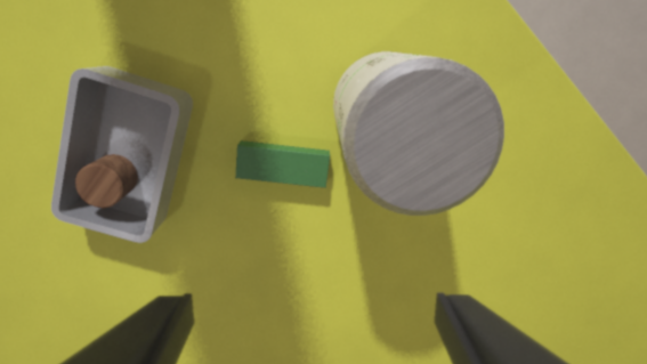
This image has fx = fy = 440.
distance camera to the block near [282, 163] - 11 inches
proximity winner the can near [418, 131] vs the cylinder near [106, 180] - the can
Euclidean the cylinder near [106, 180]–pixel [135, 71] - 3 inches
the tray near [124, 135] camera depth - 12 inches
lens-to-pixel [322, 257] distance - 13 inches
